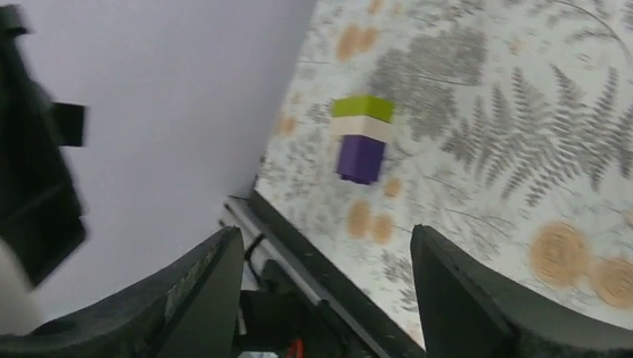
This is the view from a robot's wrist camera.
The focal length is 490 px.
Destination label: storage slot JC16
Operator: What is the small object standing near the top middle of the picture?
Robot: It is a small block with green, white and purple bands.
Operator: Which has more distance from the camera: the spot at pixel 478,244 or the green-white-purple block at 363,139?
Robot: the green-white-purple block at 363,139
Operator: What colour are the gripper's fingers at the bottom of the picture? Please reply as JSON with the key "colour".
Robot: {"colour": "black"}
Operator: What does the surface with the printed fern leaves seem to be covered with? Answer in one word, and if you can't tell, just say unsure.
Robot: Unsure
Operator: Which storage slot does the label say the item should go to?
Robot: Slot JC16
